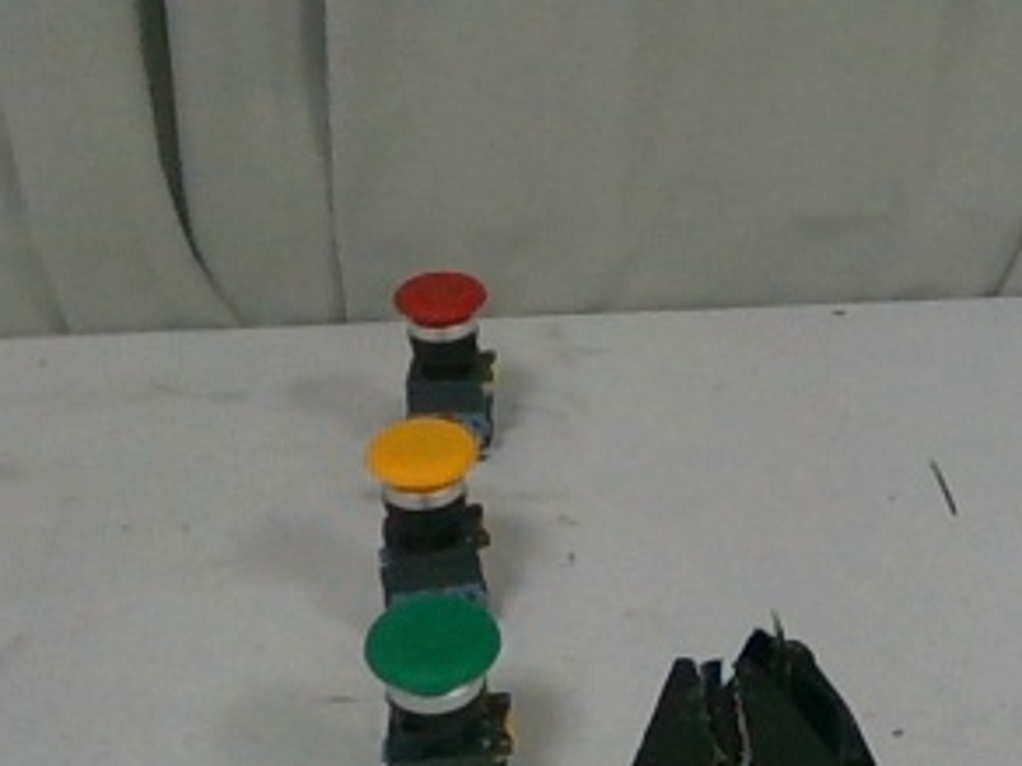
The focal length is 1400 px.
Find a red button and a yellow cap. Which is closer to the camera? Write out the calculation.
Red button: pixel (432, 302), depth ≈ 57.4 cm
Yellow cap: pixel (425, 452), depth ≈ 47.2 cm
Compare the depths: 47.2 < 57.4
Answer: yellow cap
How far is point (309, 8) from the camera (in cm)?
60.7
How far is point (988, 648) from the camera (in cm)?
49.2
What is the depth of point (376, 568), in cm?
54.0
